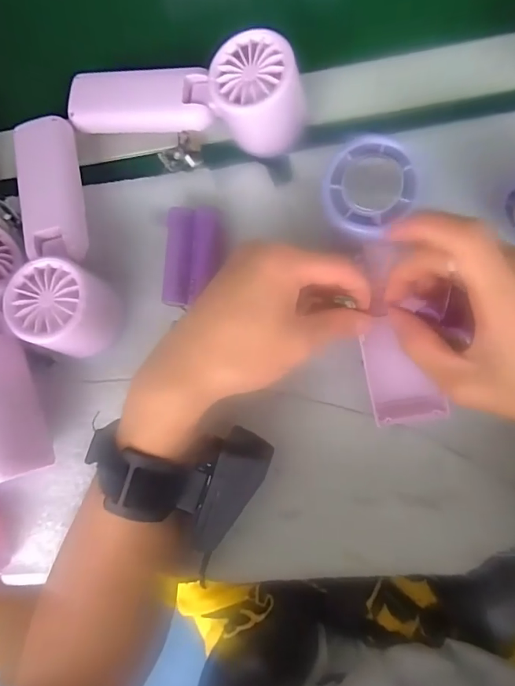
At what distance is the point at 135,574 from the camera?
0.24 m

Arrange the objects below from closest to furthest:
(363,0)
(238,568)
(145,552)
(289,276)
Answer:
(289,276), (145,552), (238,568), (363,0)

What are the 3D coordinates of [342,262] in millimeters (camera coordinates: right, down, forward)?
(45, -43, 230)

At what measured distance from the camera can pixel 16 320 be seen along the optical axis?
256mm

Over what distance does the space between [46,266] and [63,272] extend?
0.01 meters

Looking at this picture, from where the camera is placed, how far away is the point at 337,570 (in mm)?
270

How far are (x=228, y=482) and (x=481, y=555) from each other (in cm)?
15.7

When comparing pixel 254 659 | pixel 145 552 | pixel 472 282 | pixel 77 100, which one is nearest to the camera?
pixel 472 282

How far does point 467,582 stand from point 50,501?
0.31m

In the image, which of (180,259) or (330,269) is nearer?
(330,269)

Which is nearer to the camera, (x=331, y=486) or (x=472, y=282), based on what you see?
(x=472, y=282)

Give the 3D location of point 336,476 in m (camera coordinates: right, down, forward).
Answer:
(0.051, 0.086, 0.277)

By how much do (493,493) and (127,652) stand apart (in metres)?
0.23

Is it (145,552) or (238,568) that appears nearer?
(145,552)

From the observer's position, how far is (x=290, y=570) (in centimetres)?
27.3

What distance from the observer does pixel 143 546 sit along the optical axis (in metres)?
0.24

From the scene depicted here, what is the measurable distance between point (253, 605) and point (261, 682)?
54mm

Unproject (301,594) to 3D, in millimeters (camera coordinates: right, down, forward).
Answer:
(38, 221, 379)

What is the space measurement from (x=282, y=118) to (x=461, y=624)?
1.250ft

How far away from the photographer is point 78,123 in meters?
0.31

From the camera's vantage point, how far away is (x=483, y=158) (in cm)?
26.3

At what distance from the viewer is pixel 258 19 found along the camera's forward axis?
1.306 ft

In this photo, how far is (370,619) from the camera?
347mm
